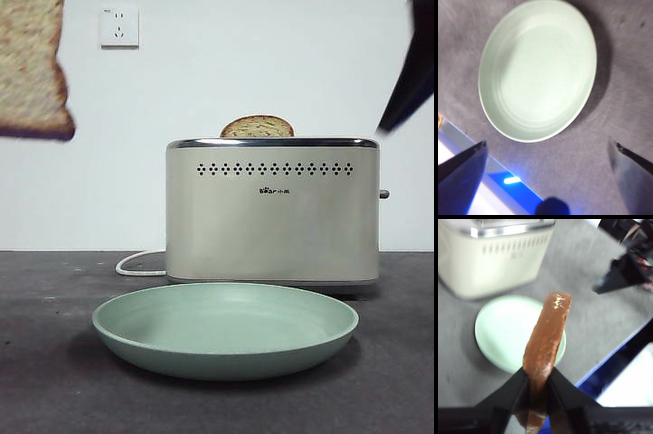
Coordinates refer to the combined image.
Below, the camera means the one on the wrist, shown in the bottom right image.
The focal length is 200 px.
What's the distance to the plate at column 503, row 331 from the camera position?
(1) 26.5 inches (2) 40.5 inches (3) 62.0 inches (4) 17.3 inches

4

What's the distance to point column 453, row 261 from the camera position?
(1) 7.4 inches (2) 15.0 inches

2

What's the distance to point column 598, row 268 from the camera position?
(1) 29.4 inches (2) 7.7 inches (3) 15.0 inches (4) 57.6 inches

1

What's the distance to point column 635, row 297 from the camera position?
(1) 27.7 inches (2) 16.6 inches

1

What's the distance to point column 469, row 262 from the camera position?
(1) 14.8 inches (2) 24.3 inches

1

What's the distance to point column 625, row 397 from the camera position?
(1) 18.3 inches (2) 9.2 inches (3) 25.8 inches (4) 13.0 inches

1

